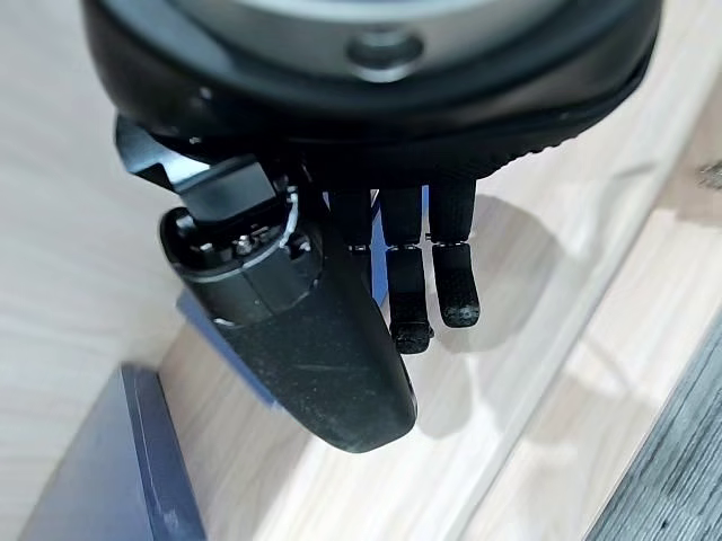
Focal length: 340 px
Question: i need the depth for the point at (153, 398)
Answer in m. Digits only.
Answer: 0.310

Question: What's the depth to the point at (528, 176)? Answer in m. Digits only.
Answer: 0.164

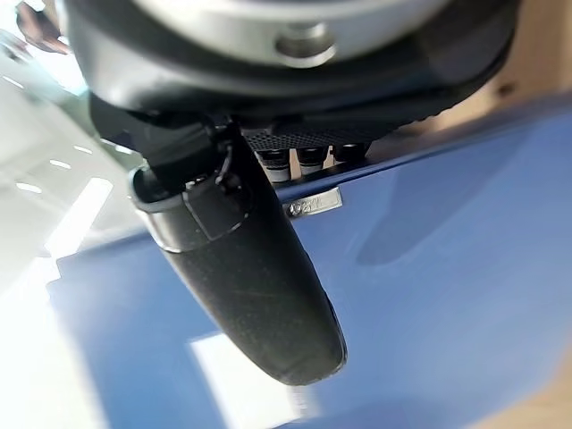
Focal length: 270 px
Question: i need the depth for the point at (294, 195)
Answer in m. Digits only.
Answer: 0.111

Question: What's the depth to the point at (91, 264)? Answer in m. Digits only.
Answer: 0.129

